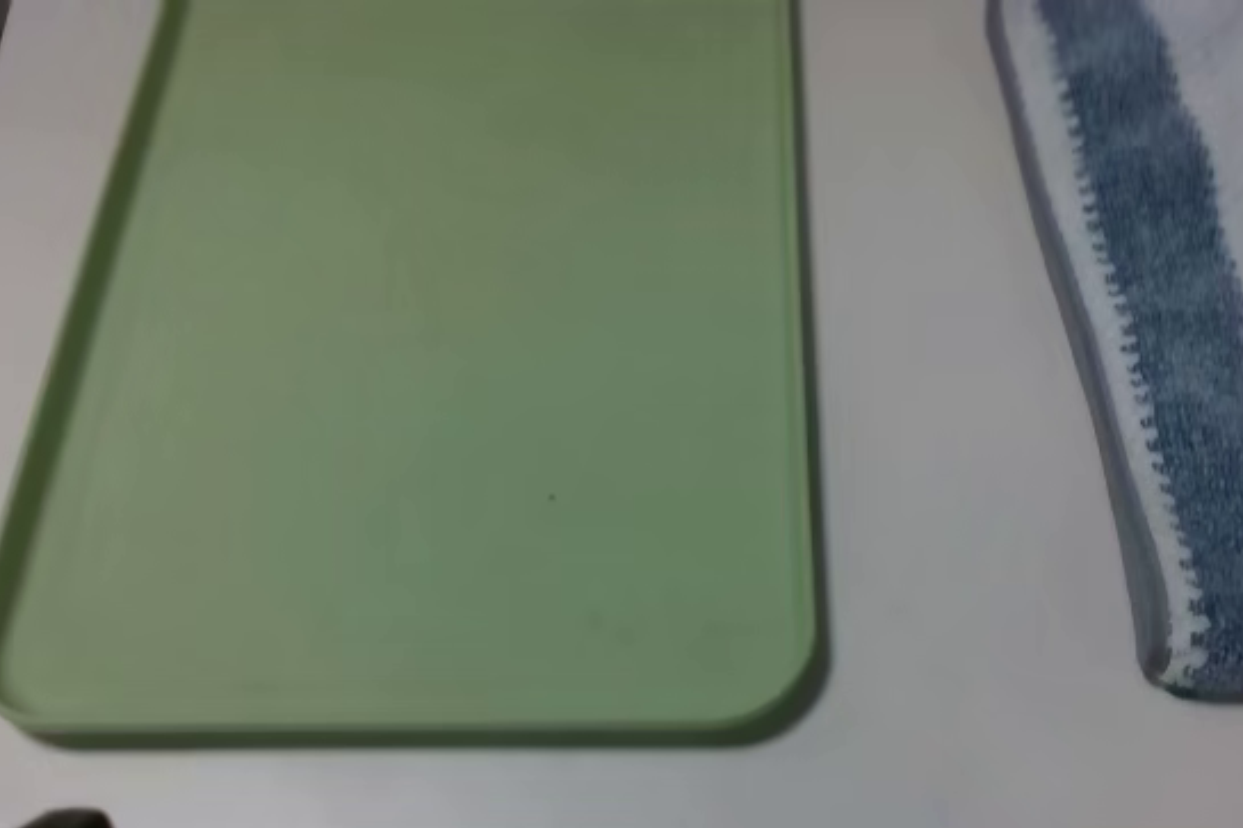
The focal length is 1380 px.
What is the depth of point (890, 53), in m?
0.559
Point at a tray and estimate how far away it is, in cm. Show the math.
Pixel: (404, 366)
Endpoints: (53, 372), (806, 372)
Size in the image = 806 − 53 = 753 px
Real size ≈ 25.8 cm
Distance = focal length × real size / size in the image = 1380 × 25.8 / 753 = 47.3 cm
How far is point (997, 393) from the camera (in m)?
0.466
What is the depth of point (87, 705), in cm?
41.5
